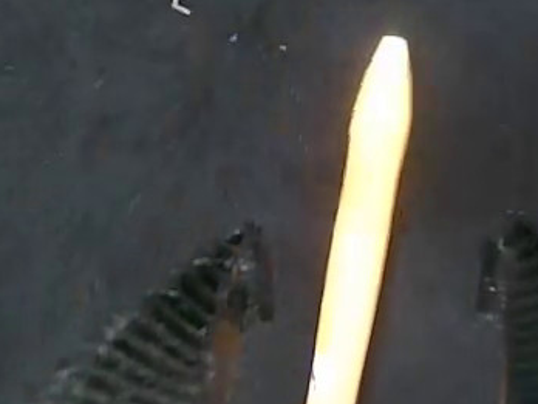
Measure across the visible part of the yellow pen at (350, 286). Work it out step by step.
Physical size ≈ 1.1 cm
Opposite edges: (325, 281), (378, 292)
Size in pixels = √((378 - 325)² + (292 - 281)²) = 54 px
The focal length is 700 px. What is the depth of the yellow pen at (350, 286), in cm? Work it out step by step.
Distance from the camera = focal length × physical size / size in pixels = 700 × 1.1 / 54 = 14.3 cm
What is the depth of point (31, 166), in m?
0.141
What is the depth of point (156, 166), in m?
0.142
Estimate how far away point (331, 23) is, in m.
0.135
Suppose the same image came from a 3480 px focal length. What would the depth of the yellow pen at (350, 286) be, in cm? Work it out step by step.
Distance from the camera = focal length × physical size / size in pixels = 3480 × 1.1 / 54 = 70.9 cm
